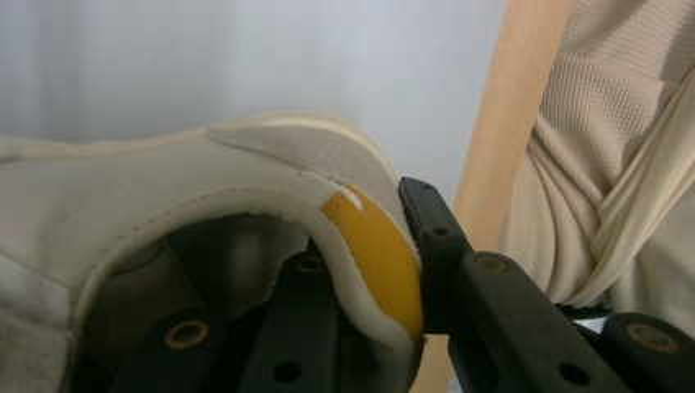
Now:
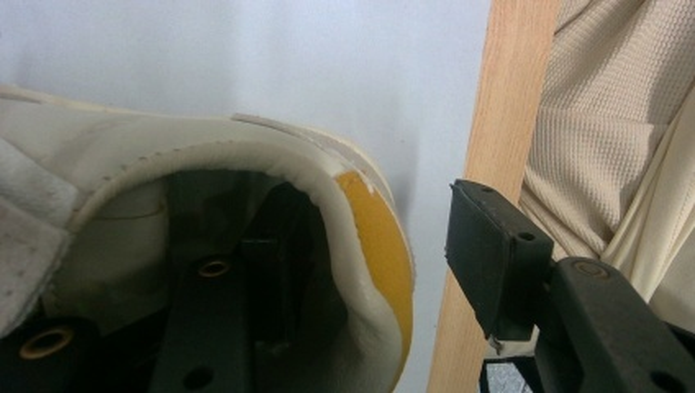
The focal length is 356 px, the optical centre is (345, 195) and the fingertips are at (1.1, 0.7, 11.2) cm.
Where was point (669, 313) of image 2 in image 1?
[654, 267]
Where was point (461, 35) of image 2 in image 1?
out of view
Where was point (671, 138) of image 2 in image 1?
[680, 97]
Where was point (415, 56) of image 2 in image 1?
out of view
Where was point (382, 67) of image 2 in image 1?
out of view
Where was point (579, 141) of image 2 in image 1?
[593, 92]
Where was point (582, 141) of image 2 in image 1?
[596, 92]
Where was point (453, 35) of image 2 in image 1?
out of view
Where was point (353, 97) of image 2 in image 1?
out of view
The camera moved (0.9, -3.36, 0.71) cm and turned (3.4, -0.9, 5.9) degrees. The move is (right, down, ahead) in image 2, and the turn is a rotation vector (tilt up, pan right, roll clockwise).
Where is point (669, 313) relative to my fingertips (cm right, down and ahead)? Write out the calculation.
Same point in image 1: (654, 267)
Lens distortion: small
Corrected for the turn = (654, 267) rotated by (-3.4, 0.9, -5.9) degrees = (675, 257)
Disparity in y = 257 - 313 = -56 px
Pixels from centre = 257 - 195 = 62 px
Depth = (focal length * move down - pixels from centre * move ahead) / disparity = (356 * (-3.36) - 62 * 0.71) / (-56) = (-1196.16 - 44.02) / (-56) = -1240.18 / (-56) = 22.1 cm
Right of the camera ~ 20.3 cm
Down from the camera ~ 7.4 cm
From the fingertips = (right, down, depth) - fingertips = (20.3, 7.4, 22.1) - (1.1, 0.7, 11.2) = (19.2, 6.7, 10.9) cm
Would the fingertips close on that exact spot? no
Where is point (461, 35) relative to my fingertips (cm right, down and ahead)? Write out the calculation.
Same point in image 1: out of view, so can't triangulate
Depth ~ 13.0 cm
Right of the camera = (x - centre x) * depth / focal length = (461 - 345) * 13.0 / 356 = 4.2 cm
Down from the camera = (y - centre y) * depth / focal length = (35 - 195) * 13.0 / 356 = -5.8 cm
From the fingertips = (right, down, depth) - fingertips = (4.2, -5.8, 13.0) - (1.1, 0.7, 11.2) = (3.1, -6.5, 1.8) cm
Would the fingertips close on that exact spot? no
